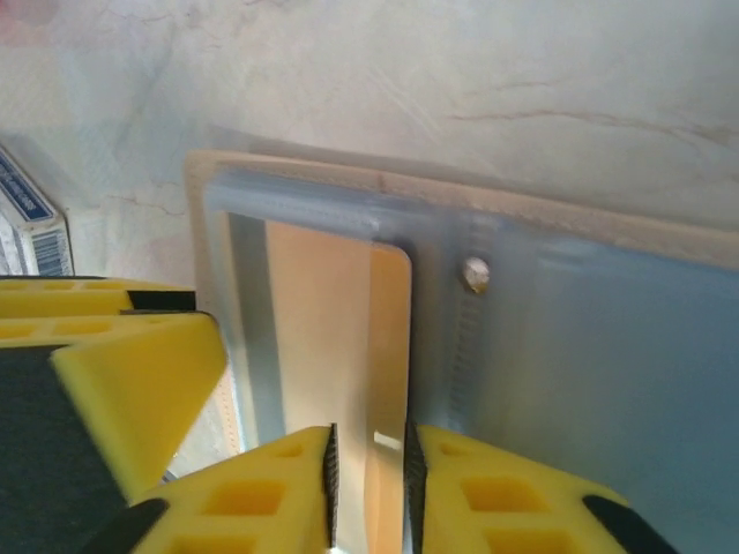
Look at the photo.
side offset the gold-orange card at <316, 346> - 1.2 centimeters to the left.
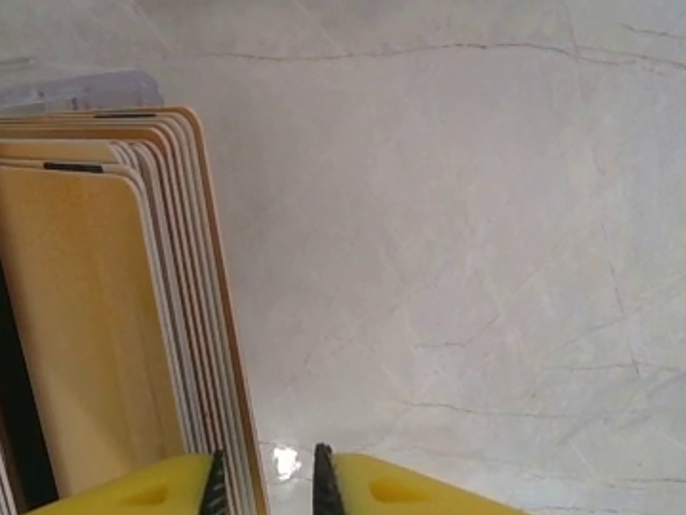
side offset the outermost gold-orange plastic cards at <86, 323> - 2.5 centimeters to the left.
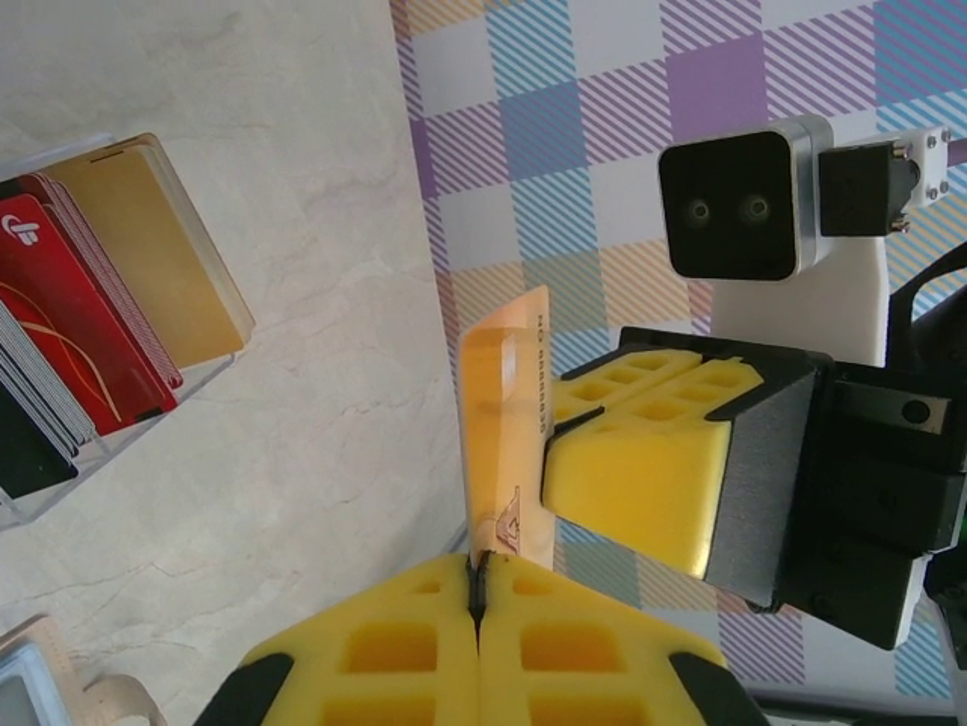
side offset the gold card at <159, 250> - 12.4 centimeters to the left.
